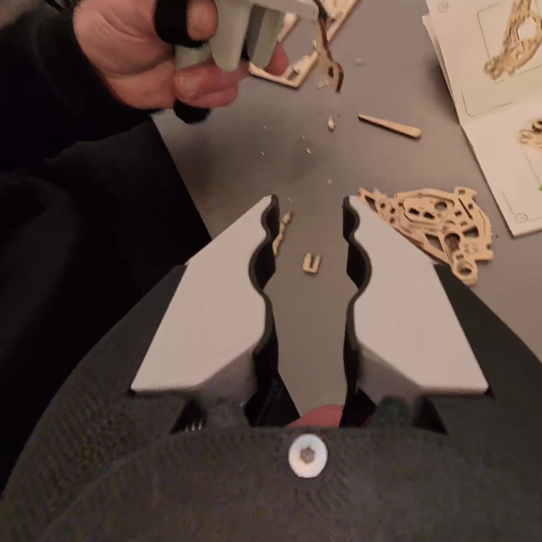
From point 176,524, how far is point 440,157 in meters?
0.235

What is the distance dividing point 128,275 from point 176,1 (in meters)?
0.230

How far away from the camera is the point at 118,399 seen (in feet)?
0.223

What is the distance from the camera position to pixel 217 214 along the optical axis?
0.289 metres

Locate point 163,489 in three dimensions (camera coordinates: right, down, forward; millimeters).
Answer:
(-14, 30, 52)

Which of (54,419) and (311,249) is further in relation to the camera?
(311,249)

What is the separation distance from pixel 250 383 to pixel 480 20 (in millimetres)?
254

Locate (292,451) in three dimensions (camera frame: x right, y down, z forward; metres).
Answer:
(0.004, 0.027, 0.054)

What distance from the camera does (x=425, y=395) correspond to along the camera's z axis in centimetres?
6.2

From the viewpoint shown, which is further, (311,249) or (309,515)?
(311,249)

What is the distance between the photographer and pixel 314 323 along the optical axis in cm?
22.8

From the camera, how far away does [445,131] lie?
210 mm

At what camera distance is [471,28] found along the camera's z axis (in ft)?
0.589

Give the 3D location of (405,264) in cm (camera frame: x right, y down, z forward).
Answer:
(3.9, -0.3, 9.0)

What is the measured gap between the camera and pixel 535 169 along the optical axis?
0.177 metres

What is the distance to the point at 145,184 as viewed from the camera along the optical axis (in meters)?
0.348

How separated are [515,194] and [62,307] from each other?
1.014ft

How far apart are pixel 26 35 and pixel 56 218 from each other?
13.3 cm

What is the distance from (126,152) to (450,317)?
15.34 inches

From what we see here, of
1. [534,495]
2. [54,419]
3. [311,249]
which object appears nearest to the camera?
[534,495]

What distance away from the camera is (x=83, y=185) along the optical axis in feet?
1.204

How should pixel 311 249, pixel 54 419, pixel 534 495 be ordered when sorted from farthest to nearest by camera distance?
pixel 311 249
pixel 54 419
pixel 534 495
